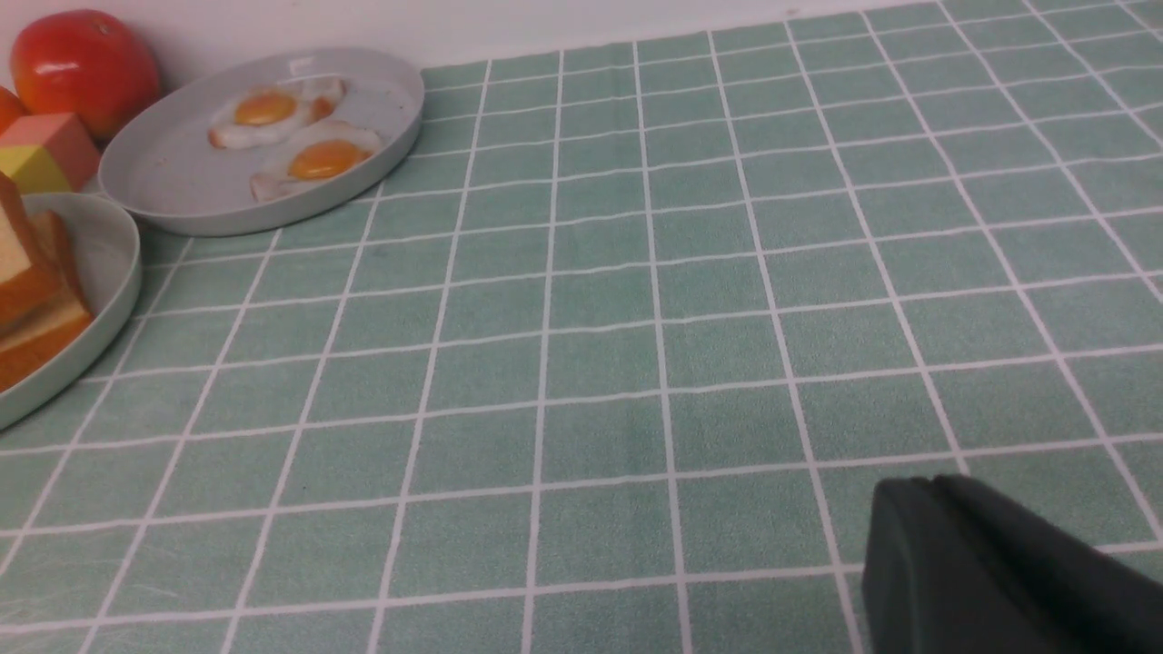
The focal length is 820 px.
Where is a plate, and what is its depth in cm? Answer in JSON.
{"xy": [175, 180], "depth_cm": 47.8}
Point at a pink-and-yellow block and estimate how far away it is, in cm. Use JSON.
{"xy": [50, 157], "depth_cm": 46.7}
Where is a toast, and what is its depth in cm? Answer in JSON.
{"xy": [50, 328], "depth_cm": 36.5}
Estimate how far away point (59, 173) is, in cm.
47.5
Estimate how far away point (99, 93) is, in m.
0.49
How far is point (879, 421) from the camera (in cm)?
29.5
